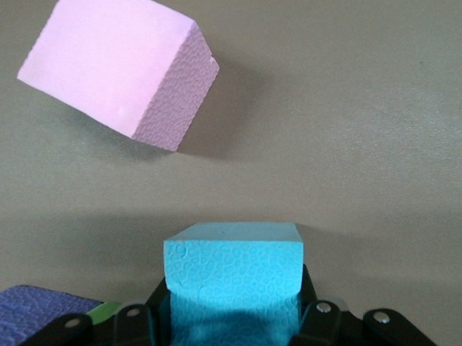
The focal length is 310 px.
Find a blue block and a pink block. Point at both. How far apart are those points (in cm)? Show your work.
Blue block: at (233, 274), depth ≈ 12.6 cm
Pink block: at (115, 54), depth ≈ 13.7 cm
Offset in the image plane ≈ 10.8 cm
Depth offset = 13.7 − 12.6 = 1.1 cm
Distance = √(offset in the image plane² + depth offset²) = √(10.8² + 1.1²) = 10.9 cm
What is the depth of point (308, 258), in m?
0.18
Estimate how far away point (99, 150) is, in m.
0.20
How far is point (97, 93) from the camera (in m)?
0.14
